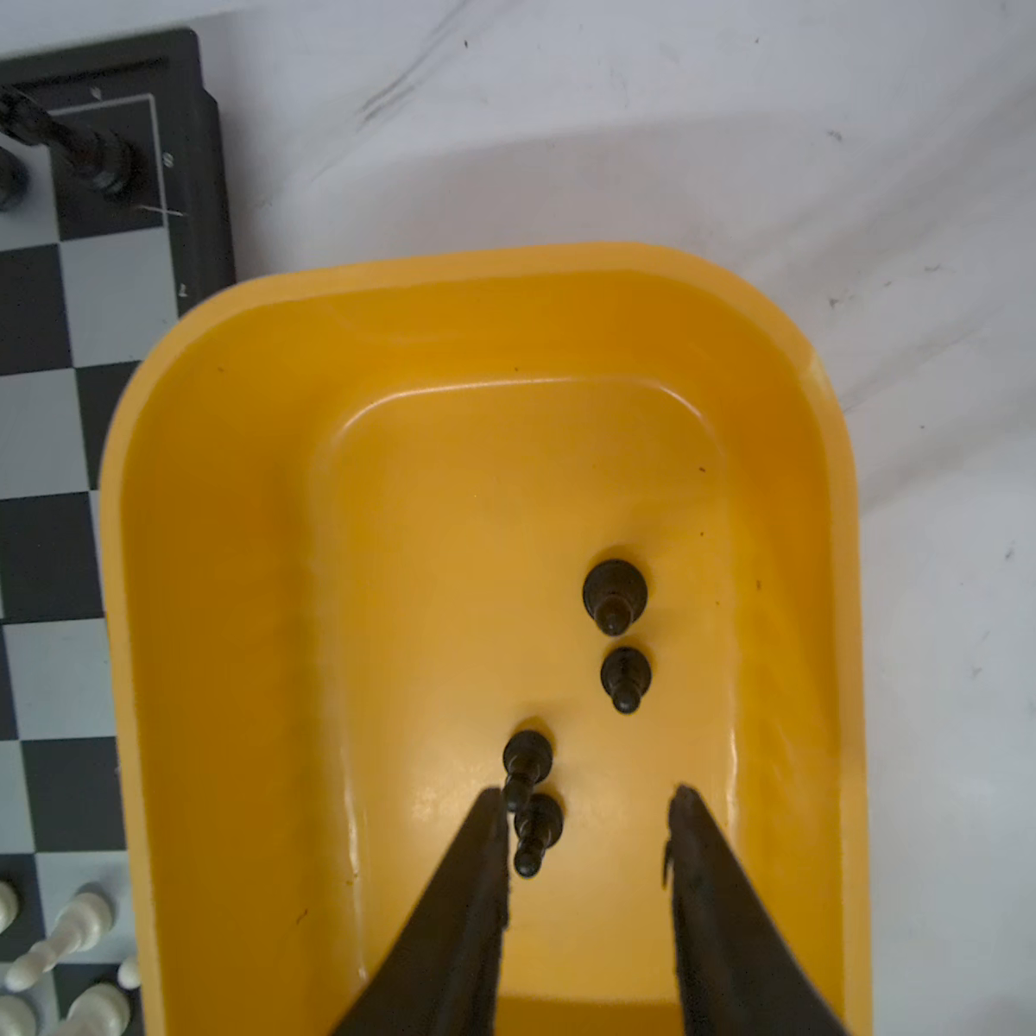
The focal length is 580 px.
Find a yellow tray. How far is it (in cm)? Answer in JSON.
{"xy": [205, 555], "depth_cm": 15.1}
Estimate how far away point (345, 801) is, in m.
0.19
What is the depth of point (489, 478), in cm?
18.3
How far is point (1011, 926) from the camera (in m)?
0.18
